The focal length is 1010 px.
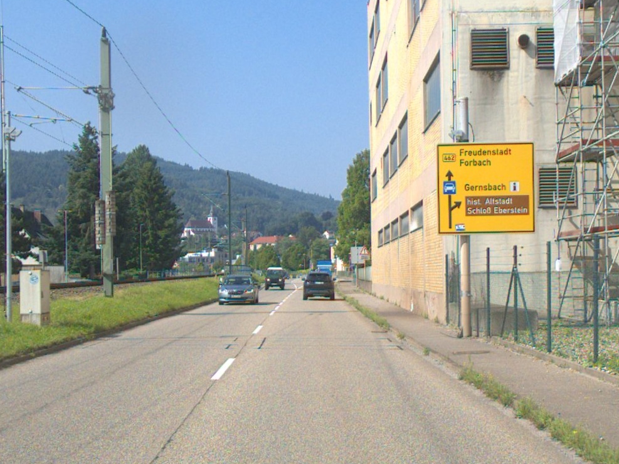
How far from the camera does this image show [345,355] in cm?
1963

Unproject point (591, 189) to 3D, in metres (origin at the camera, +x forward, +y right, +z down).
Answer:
(28.38, 7.91, -1.13)

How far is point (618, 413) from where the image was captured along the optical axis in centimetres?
1074

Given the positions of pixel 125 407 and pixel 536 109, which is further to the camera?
pixel 536 109

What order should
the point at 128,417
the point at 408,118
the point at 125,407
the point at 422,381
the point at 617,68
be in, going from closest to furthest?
the point at 128,417 → the point at 125,407 → the point at 422,381 → the point at 617,68 → the point at 408,118

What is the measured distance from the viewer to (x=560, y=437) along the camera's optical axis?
9517 mm

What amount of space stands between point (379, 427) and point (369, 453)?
1570mm

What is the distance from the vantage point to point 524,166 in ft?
75.9

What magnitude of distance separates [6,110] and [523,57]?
14.0 m

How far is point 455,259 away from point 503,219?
5.27m

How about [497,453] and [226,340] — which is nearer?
[497,453]

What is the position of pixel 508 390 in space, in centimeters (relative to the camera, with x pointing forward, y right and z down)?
(1247, 247, 187)

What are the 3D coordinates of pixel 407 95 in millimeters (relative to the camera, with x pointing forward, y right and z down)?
(39298, 3794, -5019)

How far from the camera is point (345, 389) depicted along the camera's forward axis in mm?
14027

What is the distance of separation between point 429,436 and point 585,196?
1969cm

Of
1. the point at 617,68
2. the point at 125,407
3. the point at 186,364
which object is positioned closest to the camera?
the point at 125,407

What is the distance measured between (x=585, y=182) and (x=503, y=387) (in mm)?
16783

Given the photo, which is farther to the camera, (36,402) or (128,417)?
(36,402)

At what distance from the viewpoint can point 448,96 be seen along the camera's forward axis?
28.5 metres

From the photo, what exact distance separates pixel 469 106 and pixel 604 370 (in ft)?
50.7

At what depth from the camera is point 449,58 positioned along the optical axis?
2836 centimetres

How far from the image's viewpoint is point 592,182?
92.9 ft

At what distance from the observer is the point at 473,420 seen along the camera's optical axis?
11.1m
